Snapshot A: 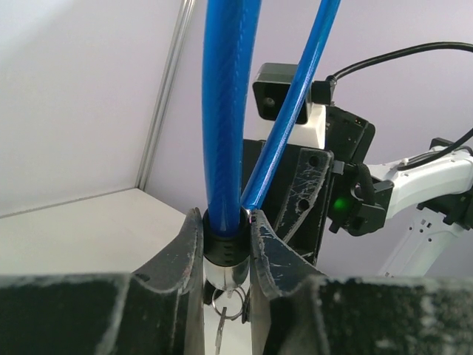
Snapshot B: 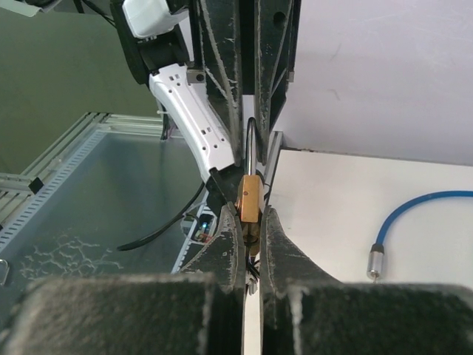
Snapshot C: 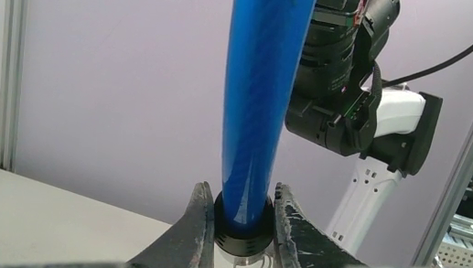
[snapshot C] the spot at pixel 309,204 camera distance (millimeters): 890
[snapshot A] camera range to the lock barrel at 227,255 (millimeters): 125
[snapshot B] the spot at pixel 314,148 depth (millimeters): 814
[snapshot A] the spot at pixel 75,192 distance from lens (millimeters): 878
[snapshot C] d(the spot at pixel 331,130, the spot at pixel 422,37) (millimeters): 543
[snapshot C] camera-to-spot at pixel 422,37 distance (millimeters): 772
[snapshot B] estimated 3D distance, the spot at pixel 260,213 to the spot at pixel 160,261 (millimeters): 469
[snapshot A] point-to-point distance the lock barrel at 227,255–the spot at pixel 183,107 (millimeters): 950
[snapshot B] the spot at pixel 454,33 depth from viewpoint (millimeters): 557
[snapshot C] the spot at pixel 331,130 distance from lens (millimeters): 350
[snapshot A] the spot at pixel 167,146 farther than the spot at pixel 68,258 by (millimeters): 433
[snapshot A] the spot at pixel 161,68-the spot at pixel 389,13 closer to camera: spot at pixel 389,13
